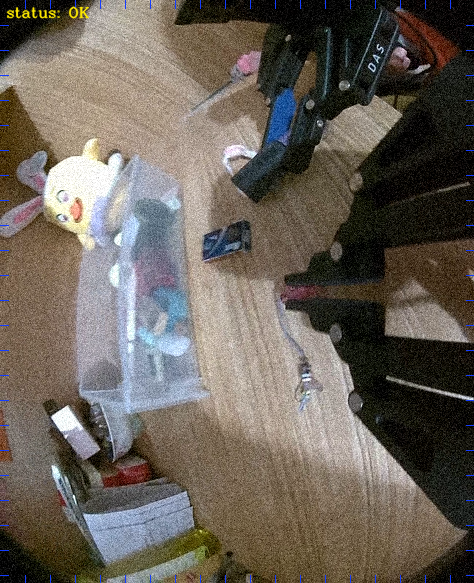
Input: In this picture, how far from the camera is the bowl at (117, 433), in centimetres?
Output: 21.0 cm.
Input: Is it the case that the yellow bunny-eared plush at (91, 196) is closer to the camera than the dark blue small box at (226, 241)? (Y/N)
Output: N.
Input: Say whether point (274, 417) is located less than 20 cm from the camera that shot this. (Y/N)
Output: Y.
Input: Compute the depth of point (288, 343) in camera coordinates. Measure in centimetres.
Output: 14.4 cm.
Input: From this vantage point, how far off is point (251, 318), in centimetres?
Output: 16.6 cm.
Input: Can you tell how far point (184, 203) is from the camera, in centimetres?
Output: 24.8 cm.
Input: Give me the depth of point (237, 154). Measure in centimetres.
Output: 18.8 cm.
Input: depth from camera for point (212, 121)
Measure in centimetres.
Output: 25.1 cm.
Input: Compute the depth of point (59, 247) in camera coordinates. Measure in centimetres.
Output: 33.3 cm.
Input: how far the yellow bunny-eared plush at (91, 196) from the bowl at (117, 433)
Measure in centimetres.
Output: 34.5 cm.
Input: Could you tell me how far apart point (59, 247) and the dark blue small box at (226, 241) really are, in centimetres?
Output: 37.2 cm.
